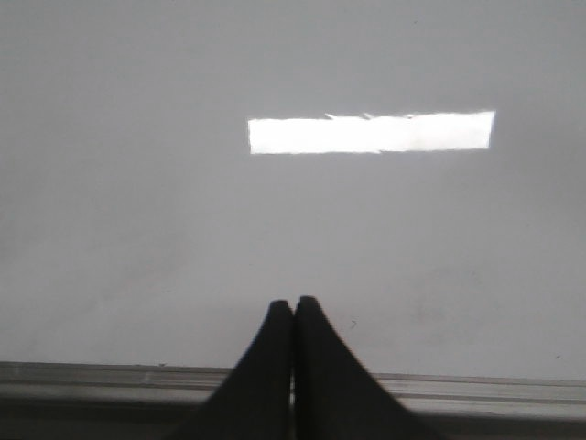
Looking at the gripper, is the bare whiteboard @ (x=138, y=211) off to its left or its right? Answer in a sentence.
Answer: The answer is left.
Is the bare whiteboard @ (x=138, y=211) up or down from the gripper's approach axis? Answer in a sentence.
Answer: The gripper should go down.
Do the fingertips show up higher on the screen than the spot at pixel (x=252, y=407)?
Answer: Yes.
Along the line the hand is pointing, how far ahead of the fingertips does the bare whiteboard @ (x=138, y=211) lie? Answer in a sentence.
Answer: That'd be 16.0 cm.
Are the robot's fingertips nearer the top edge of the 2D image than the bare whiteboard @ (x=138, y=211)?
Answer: No.
